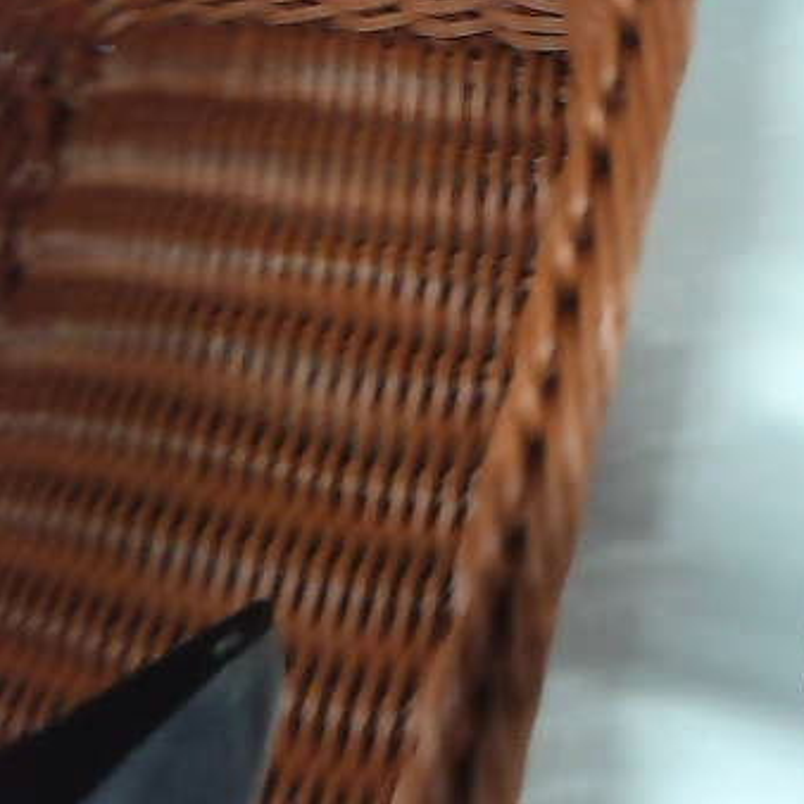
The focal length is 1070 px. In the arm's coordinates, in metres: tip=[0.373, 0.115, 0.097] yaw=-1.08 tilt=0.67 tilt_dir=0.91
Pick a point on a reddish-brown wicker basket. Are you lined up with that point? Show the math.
Reddish-brown wicker basket: at (215, 181)
Where the gripper would land if it went straight down: (666, 646)
Offset right in the picture ≈ -0.098 m
Offset up in the picture ≈ 0.100 m
Picture right, in the arm's axes = (cos(yaw), sin(yaw)) = (cos(-1.08), sin(-1.08)) = (0.471, -0.882)
Picture up, in the arm's axes = (-sin(yaw), cos(yaw)) = (0.882, 0.471)
Move = offset right × picture right + offset up × picture up = -0.098 × (0.471, -0.882) + 0.100 × (0.882, 0.471) = (0.042, 0.134) m
New position = tip + move = (0.373, 0.115) + (0.042, 0.134) = (0.415, 0.249) m
Distance to move = √(0.042² + 0.134²) = 0.140 m
Lined up (within 0.02 m)? 0.140 ≥ 0.02, so no
